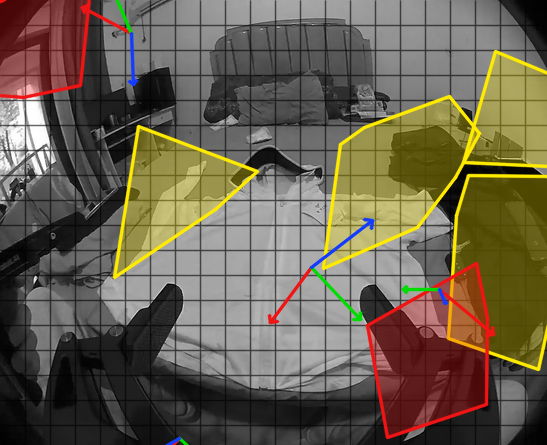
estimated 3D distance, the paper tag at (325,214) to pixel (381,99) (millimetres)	1324
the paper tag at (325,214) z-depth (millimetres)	424
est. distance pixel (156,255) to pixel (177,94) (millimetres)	2036
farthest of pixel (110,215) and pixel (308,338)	pixel (110,215)
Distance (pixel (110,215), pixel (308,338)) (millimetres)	573
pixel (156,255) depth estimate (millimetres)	394
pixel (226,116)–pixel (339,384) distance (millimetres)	1616
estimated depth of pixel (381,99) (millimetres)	1150
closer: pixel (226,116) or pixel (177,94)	pixel (226,116)
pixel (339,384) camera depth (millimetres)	184
